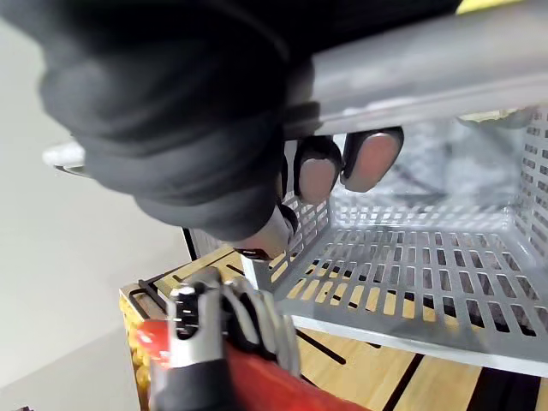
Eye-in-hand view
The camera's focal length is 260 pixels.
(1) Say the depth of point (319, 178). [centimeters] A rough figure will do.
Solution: Estimated at 10 cm.
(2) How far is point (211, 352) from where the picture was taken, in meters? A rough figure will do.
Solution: I'd say 0.10 m.
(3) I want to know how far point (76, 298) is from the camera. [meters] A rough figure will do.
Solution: Around 1.16 m.
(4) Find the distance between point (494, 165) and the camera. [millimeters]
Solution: Maybe 301 mm.
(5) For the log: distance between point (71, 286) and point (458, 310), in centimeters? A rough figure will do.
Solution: It comes to 139 cm.
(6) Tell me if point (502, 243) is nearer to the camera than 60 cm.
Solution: yes
